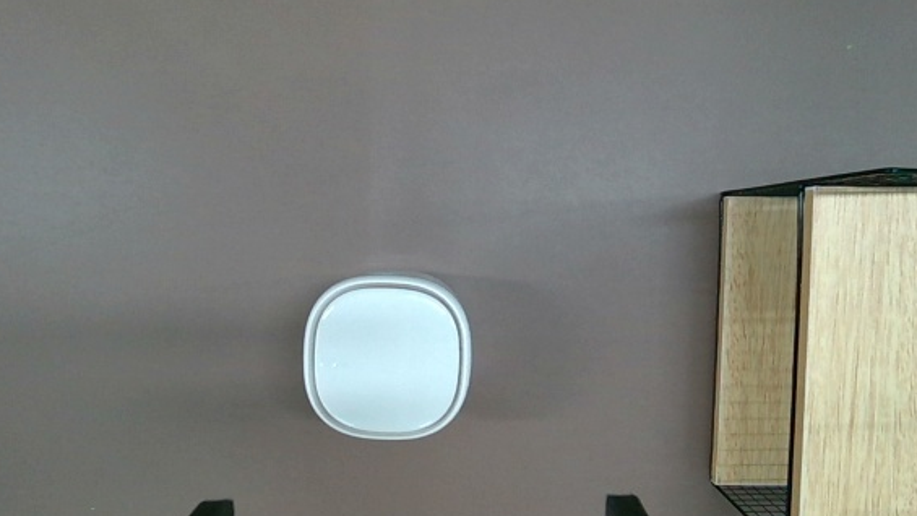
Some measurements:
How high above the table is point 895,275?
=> Relative to the table, the height of point 895,275 is 163 millimetres.
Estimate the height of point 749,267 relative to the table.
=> Relative to the table, the height of point 749,267 is 17 millimetres.
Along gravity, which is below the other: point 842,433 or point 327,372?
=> The one that's lower is point 327,372.
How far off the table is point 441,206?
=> Measured up from the table, point 441,206 is at 0 millimetres.
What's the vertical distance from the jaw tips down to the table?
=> The tool tip's height over the table is 475 millimetres.
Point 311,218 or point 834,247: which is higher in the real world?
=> Of point 311,218 and point 834,247, point 834,247 is higher.
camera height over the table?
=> The lens's height over the table is 625 millimetres.
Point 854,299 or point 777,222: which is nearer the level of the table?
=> The one that's lower is point 777,222.
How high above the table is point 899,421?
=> Measured up from the table, point 899,421 is at 164 millimetres.
